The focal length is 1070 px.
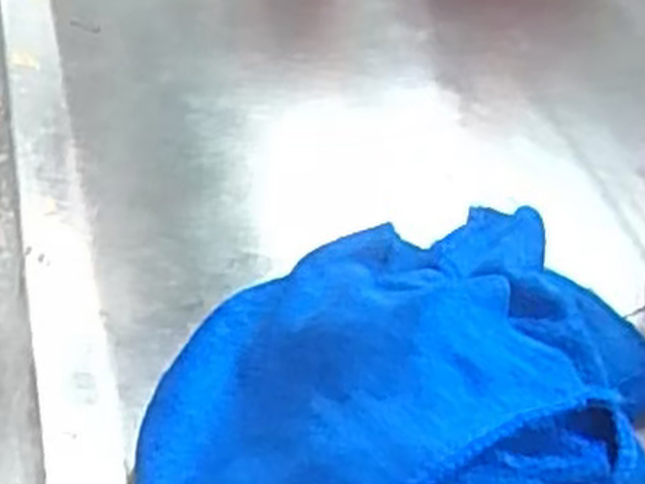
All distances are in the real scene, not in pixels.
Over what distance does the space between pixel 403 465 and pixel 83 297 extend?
0.14 metres

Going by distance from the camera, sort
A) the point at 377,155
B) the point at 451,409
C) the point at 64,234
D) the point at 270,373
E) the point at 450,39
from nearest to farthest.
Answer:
1. the point at 451,409
2. the point at 270,373
3. the point at 64,234
4. the point at 377,155
5. the point at 450,39

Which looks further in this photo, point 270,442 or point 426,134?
point 426,134

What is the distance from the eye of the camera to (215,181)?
39.1 centimetres

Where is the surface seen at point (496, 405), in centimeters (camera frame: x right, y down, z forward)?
(4.4, 4.2, 27.2)

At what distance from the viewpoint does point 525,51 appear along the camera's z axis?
45.1 centimetres

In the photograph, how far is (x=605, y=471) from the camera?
0.27 m

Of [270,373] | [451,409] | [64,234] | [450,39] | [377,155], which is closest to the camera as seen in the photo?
[451,409]

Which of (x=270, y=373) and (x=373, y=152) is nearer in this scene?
(x=270, y=373)

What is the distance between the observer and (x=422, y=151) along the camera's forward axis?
407mm

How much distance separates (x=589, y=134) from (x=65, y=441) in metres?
0.23

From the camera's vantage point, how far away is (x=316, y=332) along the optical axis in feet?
0.97

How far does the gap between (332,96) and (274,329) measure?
0.15 meters

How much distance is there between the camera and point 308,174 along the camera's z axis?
15.55 inches

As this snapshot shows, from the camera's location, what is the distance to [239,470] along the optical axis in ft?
0.92

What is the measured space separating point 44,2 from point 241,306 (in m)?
0.21

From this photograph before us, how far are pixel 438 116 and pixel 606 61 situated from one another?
7.6cm

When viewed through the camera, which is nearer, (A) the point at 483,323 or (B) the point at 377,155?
(A) the point at 483,323

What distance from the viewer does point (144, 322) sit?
0.34 m

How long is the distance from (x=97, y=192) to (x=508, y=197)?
14.8 cm

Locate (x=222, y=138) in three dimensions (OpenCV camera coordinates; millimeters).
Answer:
(-38, -39, 407)

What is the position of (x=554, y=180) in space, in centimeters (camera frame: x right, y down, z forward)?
(8.5, -2.2, 39.4)

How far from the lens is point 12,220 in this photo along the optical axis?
1.191ft
